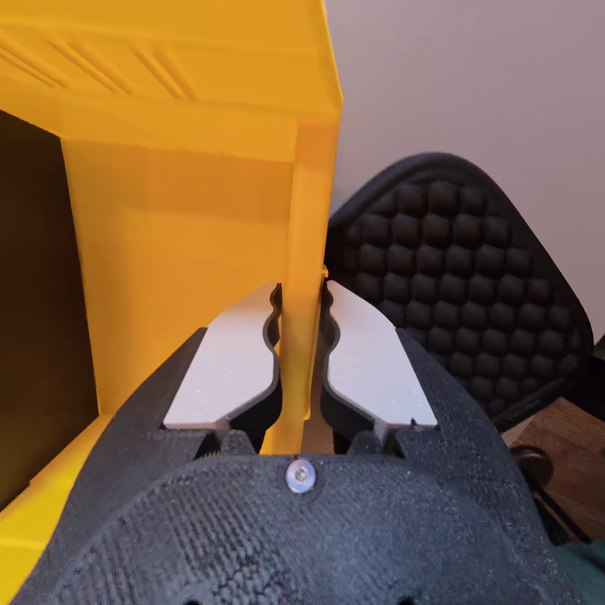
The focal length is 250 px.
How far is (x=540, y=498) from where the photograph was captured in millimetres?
1043

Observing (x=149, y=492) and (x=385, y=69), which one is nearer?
(x=149, y=492)

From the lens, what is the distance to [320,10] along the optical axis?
6.0 cm

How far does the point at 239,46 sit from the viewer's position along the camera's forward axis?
0.075 metres

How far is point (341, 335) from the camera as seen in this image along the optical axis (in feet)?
0.300

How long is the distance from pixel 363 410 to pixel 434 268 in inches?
4.20

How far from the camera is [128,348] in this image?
0.580ft

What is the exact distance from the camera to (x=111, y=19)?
7.0cm

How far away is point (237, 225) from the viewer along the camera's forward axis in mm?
155

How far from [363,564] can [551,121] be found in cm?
21.3

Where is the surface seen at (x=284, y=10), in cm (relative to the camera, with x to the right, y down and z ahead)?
(-0.4, -7.1, 6.2)

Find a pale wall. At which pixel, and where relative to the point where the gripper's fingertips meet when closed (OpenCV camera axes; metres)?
(458, 82), offset (0.084, -0.108, -0.009)

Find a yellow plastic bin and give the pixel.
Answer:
(196, 196)

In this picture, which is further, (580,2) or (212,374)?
(580,2)

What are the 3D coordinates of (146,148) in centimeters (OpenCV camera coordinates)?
(-8.9, -8.8, 14.5)

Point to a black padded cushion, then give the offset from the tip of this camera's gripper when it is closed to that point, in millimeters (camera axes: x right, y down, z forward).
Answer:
[458, 278], offset (88, -5, -1)

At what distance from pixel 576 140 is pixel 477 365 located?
0.137 m

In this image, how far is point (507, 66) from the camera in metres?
0.133

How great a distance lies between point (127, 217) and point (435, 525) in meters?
0.194

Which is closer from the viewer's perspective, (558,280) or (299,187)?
(299,187)
